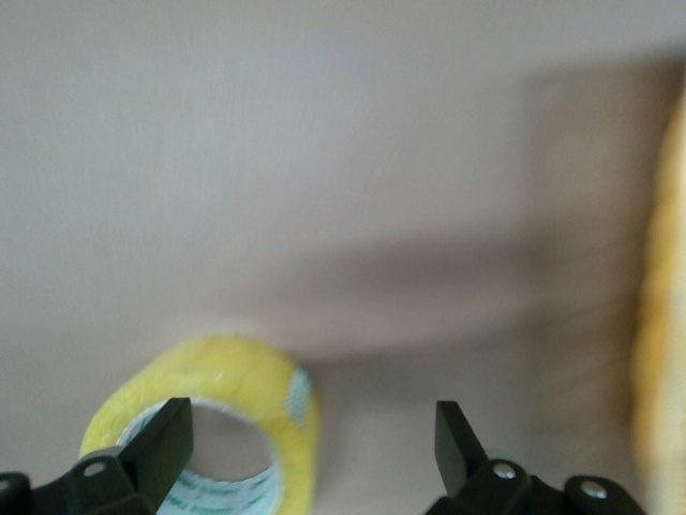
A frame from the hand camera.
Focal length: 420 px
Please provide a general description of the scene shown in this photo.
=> A roll of yellowish tape with a pale, green-printed core rests on a plain grey surface, near the black jaws of a gripper. A blurry yellow-orange object is partly visible along the right edge. Soft shadows fall across the surface.
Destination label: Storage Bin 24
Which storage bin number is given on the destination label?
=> The label gives storage bin number 24.
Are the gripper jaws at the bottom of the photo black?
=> Yes, they are black.
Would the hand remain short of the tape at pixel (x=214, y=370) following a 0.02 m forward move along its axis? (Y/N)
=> Y.
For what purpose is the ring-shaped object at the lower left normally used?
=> Sealing or sticking things together.
